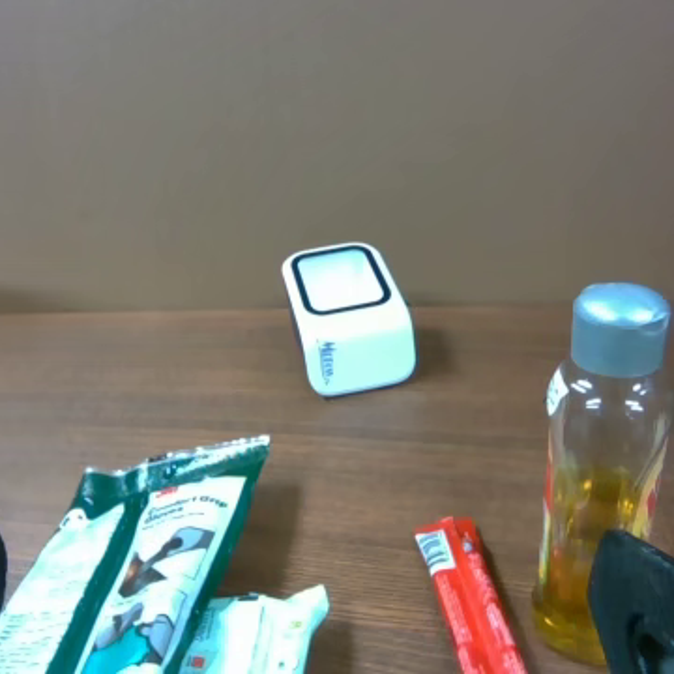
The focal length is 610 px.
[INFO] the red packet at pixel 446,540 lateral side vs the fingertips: right
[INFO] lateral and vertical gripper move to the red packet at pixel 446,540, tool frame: 3.1 inches to the right; 6.4 inches down
